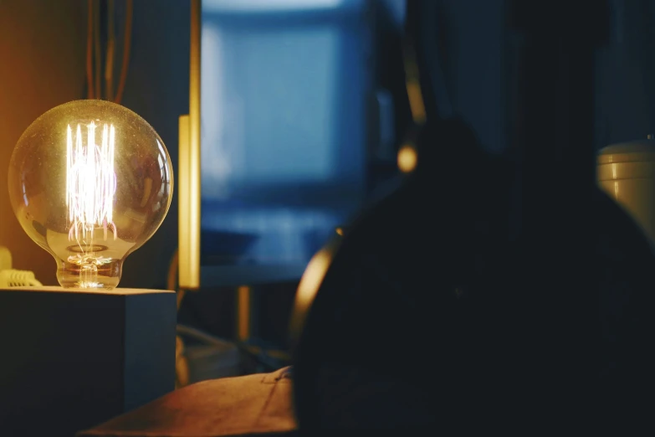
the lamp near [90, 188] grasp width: 9.4 cm
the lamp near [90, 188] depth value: 52.4 cm
